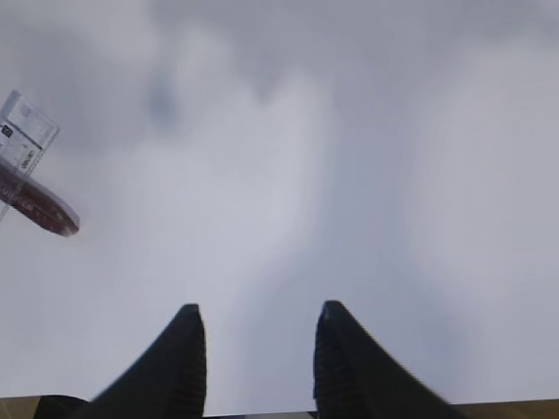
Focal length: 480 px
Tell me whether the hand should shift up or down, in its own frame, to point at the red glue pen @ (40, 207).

Down

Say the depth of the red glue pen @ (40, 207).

Approx. 26 centimeters

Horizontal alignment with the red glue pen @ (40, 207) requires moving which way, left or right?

Left

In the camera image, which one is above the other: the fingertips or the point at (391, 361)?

The fingertips

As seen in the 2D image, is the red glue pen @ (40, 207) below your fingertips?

No

